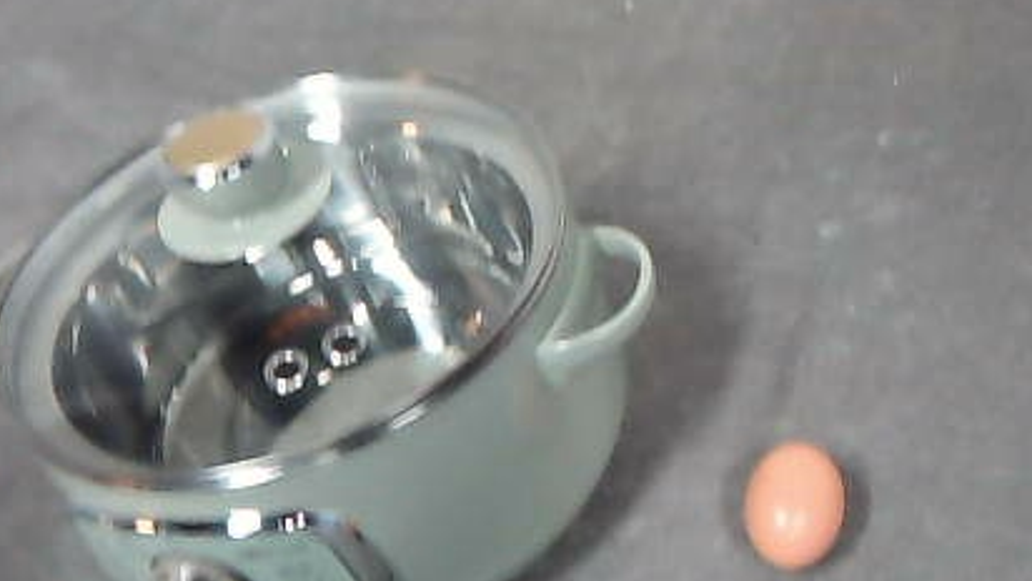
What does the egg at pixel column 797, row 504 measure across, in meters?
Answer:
0.044 meters.
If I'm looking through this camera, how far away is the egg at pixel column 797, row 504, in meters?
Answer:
0.466 meters.
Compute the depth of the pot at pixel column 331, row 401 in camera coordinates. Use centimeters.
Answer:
55.4 centimeters.
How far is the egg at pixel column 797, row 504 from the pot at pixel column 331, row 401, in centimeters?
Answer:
24.0 centimeters.
